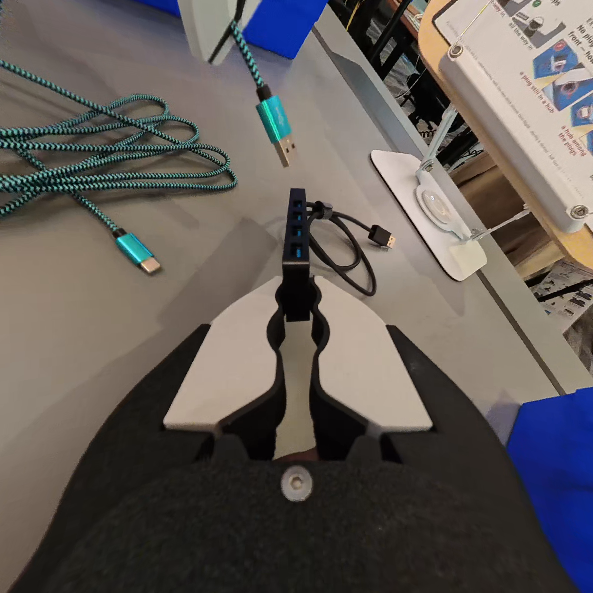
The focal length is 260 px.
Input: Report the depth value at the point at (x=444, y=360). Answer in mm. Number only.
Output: 260
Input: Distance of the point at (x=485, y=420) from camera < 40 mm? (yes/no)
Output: No
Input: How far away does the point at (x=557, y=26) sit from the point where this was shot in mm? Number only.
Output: 241
